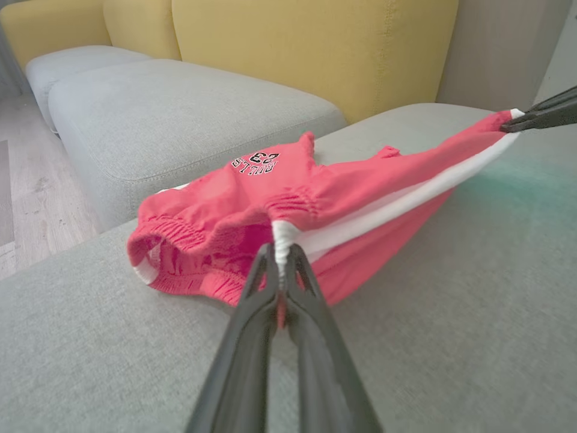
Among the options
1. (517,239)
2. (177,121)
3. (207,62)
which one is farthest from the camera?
(207,62)

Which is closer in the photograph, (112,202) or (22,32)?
(112,202)

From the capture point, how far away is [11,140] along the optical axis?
5.243 feet

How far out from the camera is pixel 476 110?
0.56 m

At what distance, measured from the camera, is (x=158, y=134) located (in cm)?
55.0

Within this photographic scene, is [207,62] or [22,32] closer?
[207,62]

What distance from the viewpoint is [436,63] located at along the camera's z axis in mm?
779

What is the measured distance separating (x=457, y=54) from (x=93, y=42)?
2.37 metres

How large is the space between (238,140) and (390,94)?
40.3 cm

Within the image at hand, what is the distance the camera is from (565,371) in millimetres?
164

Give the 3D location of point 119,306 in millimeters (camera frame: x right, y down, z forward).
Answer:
(-125, 66, 209)

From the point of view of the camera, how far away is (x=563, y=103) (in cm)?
25.2

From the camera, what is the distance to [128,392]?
15.9cm

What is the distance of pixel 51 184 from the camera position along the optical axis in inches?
45.32

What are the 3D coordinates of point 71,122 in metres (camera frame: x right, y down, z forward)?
(-0.556, -0.241, 0.735)

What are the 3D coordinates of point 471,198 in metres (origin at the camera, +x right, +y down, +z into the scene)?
(0.182, -0.018, 0.295)

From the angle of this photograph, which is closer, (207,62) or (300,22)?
(300,22)

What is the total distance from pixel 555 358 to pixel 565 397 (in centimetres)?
2.3

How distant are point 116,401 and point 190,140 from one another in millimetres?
461

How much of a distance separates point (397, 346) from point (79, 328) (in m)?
0.21

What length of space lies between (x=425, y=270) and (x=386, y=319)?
0.06 metres

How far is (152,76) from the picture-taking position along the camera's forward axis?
37.86 inches

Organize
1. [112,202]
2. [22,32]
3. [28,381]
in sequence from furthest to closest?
[22,32]
[112,202]
[28,381]
